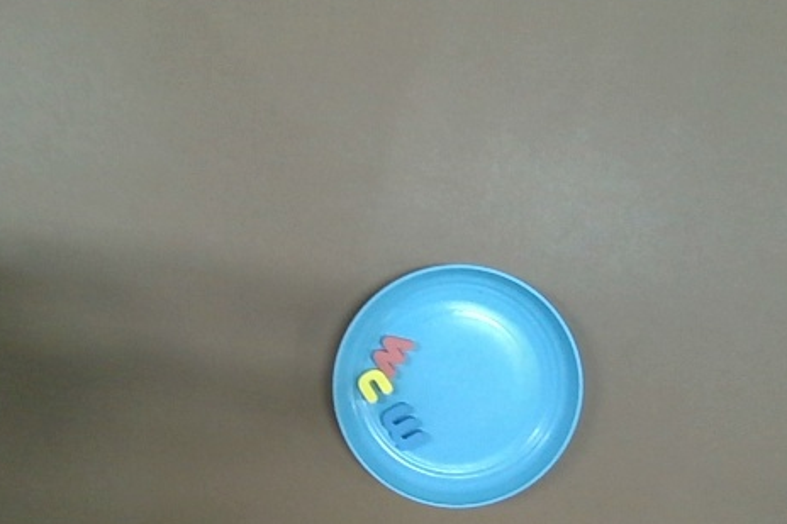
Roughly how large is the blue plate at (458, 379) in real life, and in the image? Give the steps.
Actual size ≈ 19.8 cm
Edge pixels: (333, 385), (582, 385)
Size in the image = 582 − 333 = 249 px
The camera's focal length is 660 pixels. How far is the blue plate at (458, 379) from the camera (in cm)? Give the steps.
Distance = focal length × actual size / size in the image = 660 × 19.8 / 249 = 52.5 cm
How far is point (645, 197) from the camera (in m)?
0.523
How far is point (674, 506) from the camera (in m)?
0.557
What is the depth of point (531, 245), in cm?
52.8
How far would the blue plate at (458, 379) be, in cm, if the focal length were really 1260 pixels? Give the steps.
Distance = focal length × actual size / size in the image = 1260 × 19.8 / 249 = 100.2 cm
